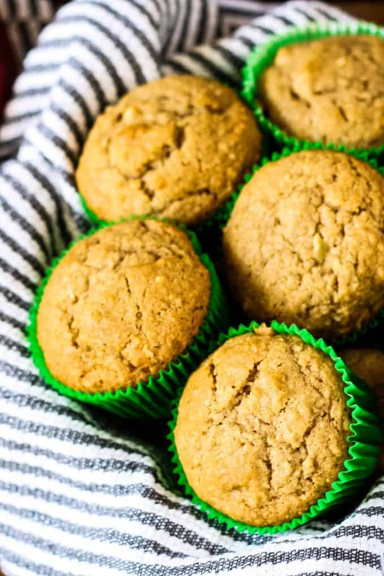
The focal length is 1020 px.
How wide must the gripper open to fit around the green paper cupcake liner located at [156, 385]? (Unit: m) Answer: 0.071 meters
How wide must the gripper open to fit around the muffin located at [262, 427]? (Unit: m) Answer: 0.063 meters
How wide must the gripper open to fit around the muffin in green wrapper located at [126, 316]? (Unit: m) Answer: 0.074 meters
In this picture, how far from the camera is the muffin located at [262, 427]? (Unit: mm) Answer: 334 millimeters
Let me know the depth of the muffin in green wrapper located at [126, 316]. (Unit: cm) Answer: 35.8 centimeters
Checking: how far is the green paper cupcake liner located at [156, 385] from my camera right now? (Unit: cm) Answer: 36.6 centimeters
